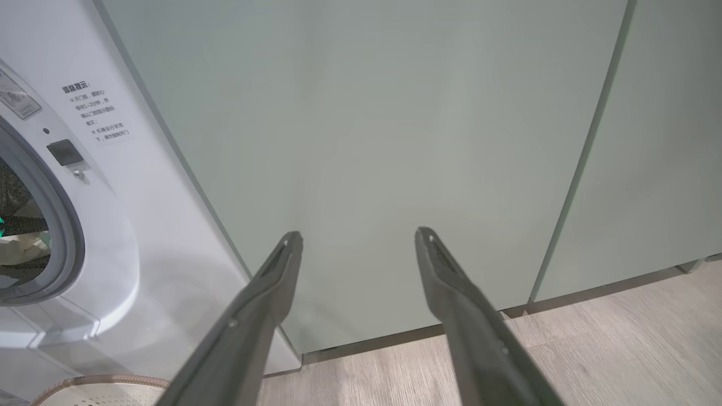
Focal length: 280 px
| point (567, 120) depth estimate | 29.7 centimetres |
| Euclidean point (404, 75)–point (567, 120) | 19.8 centimetres |
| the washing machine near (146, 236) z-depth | 29.0 centimetres |
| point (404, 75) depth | 24.1 centimetres |
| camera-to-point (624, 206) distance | 39.4 centimetres |
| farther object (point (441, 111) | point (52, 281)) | point (52, 281) |
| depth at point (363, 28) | 21.5 centimetres |
